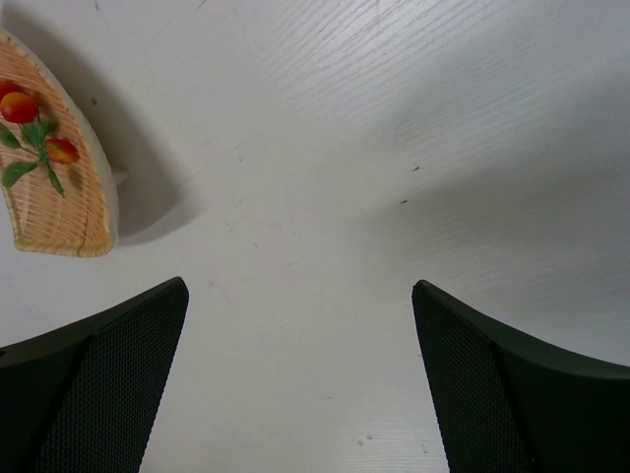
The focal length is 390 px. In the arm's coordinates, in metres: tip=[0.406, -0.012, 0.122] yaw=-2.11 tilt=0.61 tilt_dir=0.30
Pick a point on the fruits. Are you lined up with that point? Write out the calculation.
Fruits: pixel (23, 108)
Going straight down, the gripper lands at: (389, 193)
Error right in the picture: about -0.308 m
Error up in the picture: about 0.030 m
Picture right, in the arm's axes = (cos(yaw), sin(yaw)) = (cos(-2.11), sin(-2.11)) = (-0.513, -0.858)
Picture up, in the arm's axes = (-sin(yaw), cos(yaw)) = (0.858, -0.513)
Move = error right * picture right + error up * picture up = -0.308 * (-0.513, -0.858) + 0.030 * (0.858, -0.513) = (0.184, 0.249) m
Target = tip + move = (0.406, -0.012) + (0.184, 0.249) = (0.590, 0.237) m
Distance to move = sqrt(0.184^2 + 0.249^2) = 0.310 m
Lined up (within 0.02 m)? 0.310 >= 0.02, so no
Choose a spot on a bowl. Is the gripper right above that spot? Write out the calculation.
Bowl: pixel (76, 197)
Going straight down, the gripper lands at: (389, 193)
Error right in the picture: about -0.305 m
Error up in the picture: about -0.055 m
Picture right, in the arm's axes = (cos(yaw), sin(yaw)) = (cos(-2.11), sin(-2.11)) = (-0.513, -0.858)
Picture up, in the arm's axes = (-sin(yaw), cos(yaw)) = (0.858, -0.513)
Move = error right * picture right + error up * picture up = -0.305 * (-0.513, -0.858) + (-0.055) * (0.858, -0.513) = (0.109, 0.290) m
Target = tip + move = (0.406, -0.012) + (0.109, 0.290) = (0.515, 0.278) m
Distance to move = sqrt(0.109^2 + 0.290^2) = 0.310 m
Lined up (within 0.02 m)? 0.310 >= 0.02, so no
